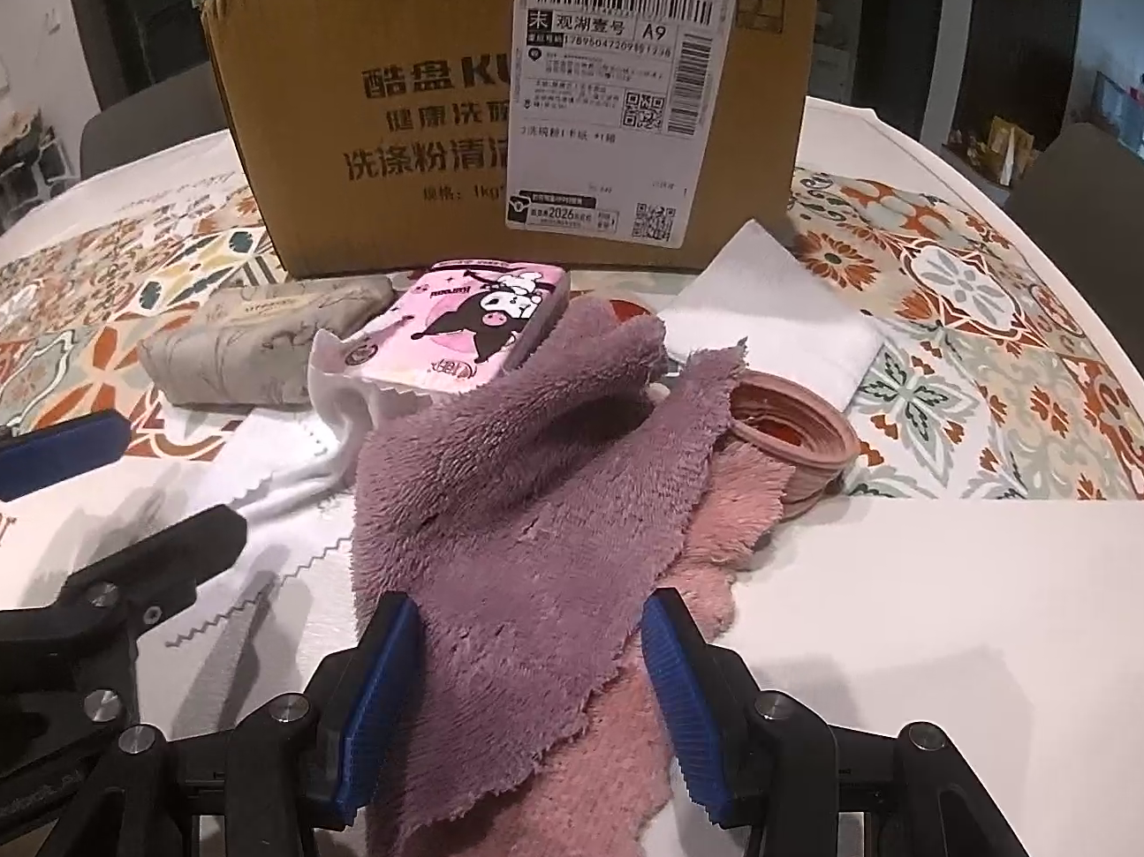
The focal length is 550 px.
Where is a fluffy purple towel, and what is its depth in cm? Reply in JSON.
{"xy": [532, 506], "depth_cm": 13.4}
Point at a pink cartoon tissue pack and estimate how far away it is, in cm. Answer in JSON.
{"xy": [468, 319], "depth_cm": 15.6}
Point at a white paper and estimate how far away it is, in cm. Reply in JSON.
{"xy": [620, 27], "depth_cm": 13.8}
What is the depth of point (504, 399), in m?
0.124
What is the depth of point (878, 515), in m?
0.138
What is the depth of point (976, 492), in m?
0.139
